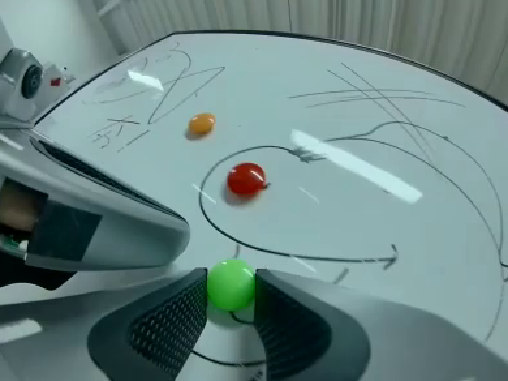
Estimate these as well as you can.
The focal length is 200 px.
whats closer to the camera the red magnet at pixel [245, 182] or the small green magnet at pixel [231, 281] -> the small green magnet
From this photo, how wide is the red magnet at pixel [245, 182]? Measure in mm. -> 29 millimetres
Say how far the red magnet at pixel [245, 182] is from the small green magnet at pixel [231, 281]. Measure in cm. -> 6.7 centimetres
